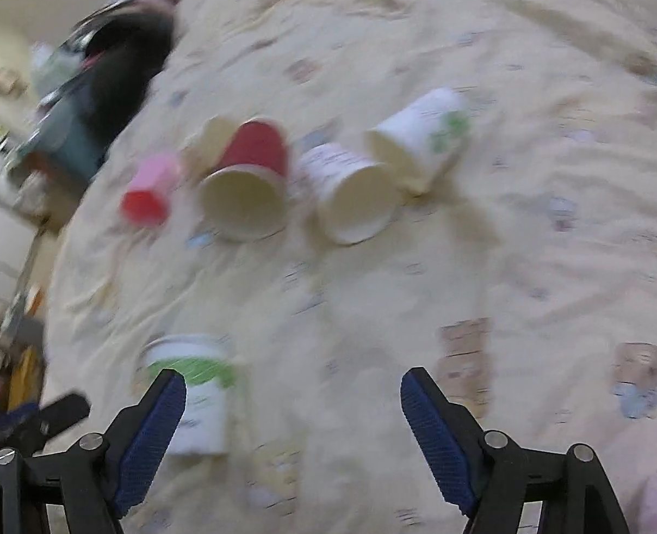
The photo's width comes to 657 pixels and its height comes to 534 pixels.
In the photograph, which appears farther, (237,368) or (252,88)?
(252,88)

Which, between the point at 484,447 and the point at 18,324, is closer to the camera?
the point at 484,447

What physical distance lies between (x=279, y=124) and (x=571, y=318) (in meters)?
0.376

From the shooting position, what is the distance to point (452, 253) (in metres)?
0.244

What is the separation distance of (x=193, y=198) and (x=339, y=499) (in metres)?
0.366

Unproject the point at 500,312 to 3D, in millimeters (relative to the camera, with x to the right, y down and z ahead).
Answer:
(117, 29, 205)

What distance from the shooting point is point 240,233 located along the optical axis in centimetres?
31.9

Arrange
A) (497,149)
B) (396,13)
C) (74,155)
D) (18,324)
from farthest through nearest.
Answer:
(18,324) > (74,155) > (396,13) > (497,149)

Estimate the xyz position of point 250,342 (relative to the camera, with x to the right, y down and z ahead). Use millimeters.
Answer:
(-64, 62, 268)

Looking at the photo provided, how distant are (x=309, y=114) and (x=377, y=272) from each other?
23.4 centimetres

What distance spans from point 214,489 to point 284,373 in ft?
0.359

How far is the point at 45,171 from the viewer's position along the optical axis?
1.485ft

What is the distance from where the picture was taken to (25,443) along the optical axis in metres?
0.083

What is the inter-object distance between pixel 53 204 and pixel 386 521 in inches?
40.82

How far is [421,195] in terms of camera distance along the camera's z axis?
0.906 feet

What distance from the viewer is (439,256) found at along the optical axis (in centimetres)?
24.8

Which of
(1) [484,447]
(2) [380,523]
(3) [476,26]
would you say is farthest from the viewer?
(3) [476,26]

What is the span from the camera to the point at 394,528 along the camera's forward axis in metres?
0.154

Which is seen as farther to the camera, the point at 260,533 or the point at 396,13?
the point at 396,13

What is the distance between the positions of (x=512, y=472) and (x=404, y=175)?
23.5 cm

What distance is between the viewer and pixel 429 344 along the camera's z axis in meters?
0.218

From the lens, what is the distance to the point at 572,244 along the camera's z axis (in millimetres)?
203

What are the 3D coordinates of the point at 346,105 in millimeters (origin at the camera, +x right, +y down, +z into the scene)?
(25, -187, 358)
